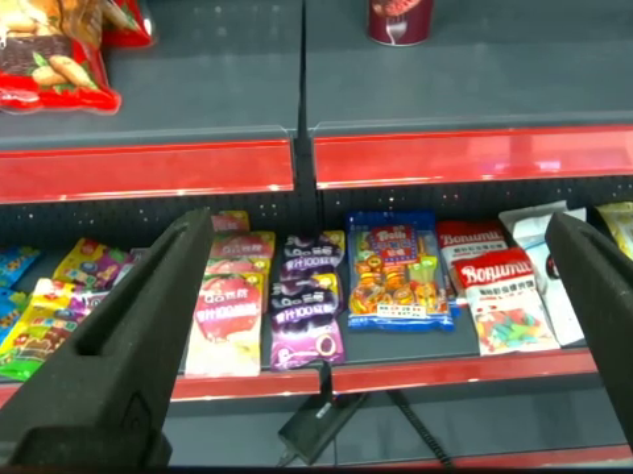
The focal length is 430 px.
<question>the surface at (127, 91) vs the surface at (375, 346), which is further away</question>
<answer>surface at (375, 346)</answer>
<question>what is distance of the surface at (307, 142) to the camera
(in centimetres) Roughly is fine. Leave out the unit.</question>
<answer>33</answer>
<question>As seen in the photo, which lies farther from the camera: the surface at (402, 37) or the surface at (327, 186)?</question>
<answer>surface at (402, 37)</answer>
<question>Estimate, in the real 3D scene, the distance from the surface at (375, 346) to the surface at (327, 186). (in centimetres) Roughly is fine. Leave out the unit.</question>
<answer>35</answer>
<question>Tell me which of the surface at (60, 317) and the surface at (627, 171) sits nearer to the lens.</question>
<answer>surface at (627, 171)</answer>
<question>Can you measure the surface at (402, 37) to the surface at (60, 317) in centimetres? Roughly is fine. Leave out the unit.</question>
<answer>65</answer>
